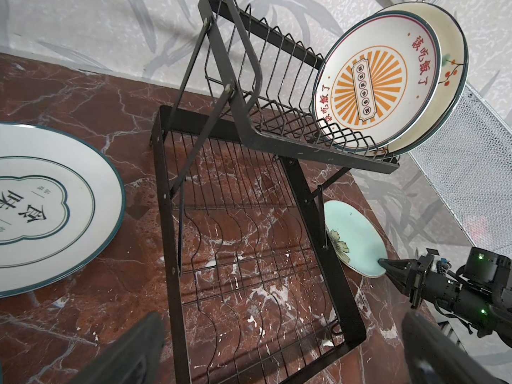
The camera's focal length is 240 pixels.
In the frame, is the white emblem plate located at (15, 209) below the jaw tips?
No.
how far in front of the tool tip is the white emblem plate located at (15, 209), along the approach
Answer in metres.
About 0.168 m.
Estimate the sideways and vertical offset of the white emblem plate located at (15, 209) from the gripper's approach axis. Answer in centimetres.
Left by 30.0 cm; down by 5.4 cm.
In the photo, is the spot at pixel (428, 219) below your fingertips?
No.
